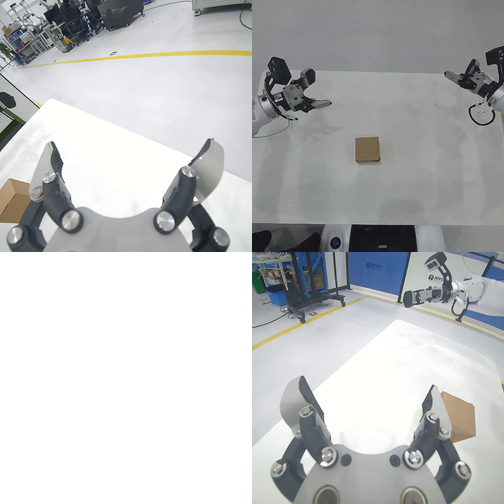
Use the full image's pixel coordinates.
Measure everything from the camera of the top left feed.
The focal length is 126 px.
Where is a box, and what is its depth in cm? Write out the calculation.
Position in the image: (10, 199)
Endpoints: (0, 222), (22, 181)
Size in pixels = sqrt((22 - 0)^2 + (222 - 181)^2) = 47 px
True size: about 11.0 cm
Distance = focal length * true size / size in pixels = 126 * 11.0 / 47 = 29.5 cm
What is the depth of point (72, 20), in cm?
245.7
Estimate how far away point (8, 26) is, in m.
3.888
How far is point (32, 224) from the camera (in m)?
0.064
